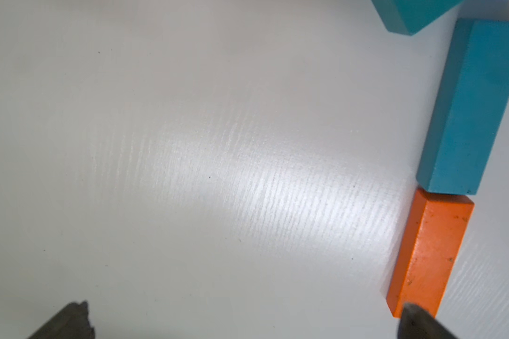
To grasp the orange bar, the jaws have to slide right.
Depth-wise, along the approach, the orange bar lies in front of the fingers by 8.6 cm.
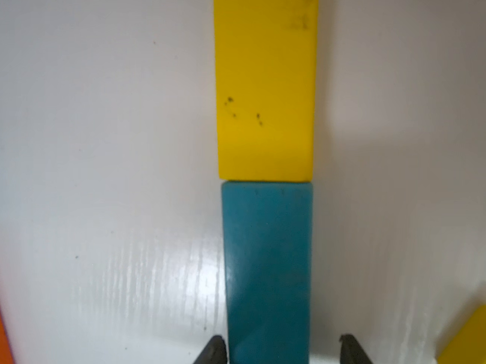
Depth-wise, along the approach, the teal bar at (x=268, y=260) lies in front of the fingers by 0.6 cm.
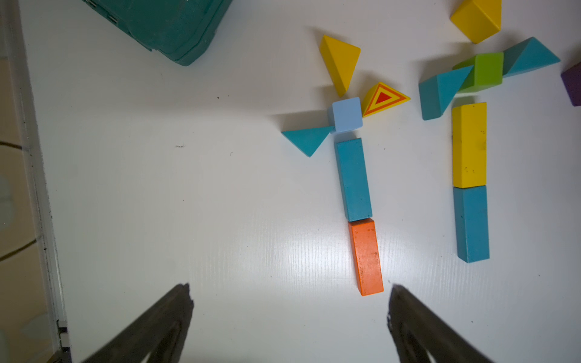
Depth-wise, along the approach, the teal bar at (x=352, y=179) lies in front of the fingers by 15.1 cm.
